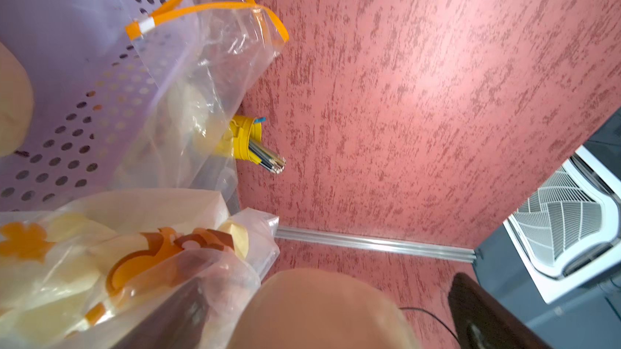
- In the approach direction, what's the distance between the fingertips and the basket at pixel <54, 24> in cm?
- About 19.1 cm
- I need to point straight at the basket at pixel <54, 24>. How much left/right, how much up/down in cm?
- Left 25.4 cm and up 8.0 cm
